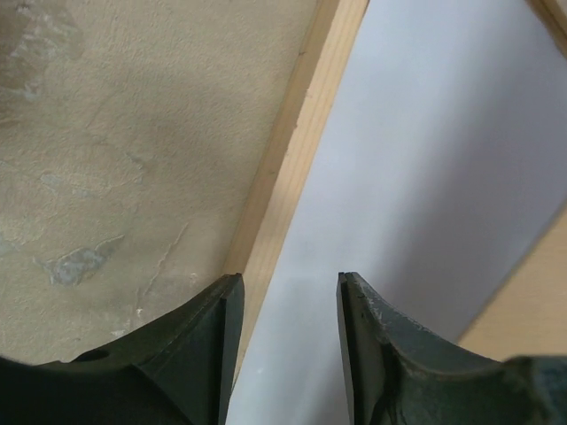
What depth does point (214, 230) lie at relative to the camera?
17.7 cm

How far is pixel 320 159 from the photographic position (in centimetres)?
19.7

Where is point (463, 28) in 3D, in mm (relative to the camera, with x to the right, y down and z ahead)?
(114, -116, 232)

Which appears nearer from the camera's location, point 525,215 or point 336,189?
point 336,189

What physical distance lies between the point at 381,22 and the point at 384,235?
0.121 metres

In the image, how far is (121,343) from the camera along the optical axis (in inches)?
3.21

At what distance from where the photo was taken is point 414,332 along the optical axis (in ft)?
0.277

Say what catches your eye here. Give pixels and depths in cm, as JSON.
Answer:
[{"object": "white sheet", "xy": [425, 178], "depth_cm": 24.1}]

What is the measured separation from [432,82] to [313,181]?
10.4 centimetres

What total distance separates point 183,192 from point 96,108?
0.149 ft

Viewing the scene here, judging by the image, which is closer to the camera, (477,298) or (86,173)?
(86,173)

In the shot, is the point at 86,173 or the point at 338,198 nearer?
the point at 86,173

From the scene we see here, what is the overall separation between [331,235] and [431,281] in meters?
0.100

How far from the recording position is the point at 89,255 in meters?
0.154

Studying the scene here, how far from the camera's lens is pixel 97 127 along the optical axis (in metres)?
0.147

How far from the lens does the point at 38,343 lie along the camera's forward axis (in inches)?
5.95

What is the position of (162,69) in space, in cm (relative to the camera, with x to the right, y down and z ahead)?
(-4.7, -5.6, 15.4)

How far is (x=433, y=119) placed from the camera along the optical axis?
0.234 m
